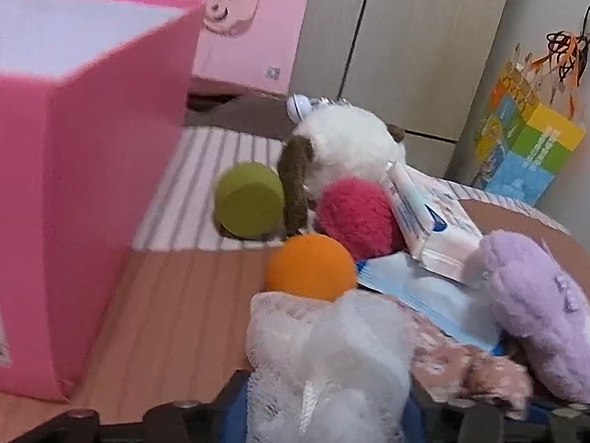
<question>If the red pompom located at (354, 213) were moved slightly rightward in the frame, would it get farther from the purple plush located at (534, 298) in the image?</question>
<answer>No</answer>
<question>If a divider is placed between the green roll located at (249, 195) and the purple plush located at (534, 298), on which side of it in the image does the green roll located at (249, 195) end up, right or left?</question>
<answer>Left</answer>
<question>In a photo editor, should I drag the green roll located at (249, 195) right or left to bring it horizontally closer to the red pompom located at (354, 213)?</question>
<answer>Right</answer>
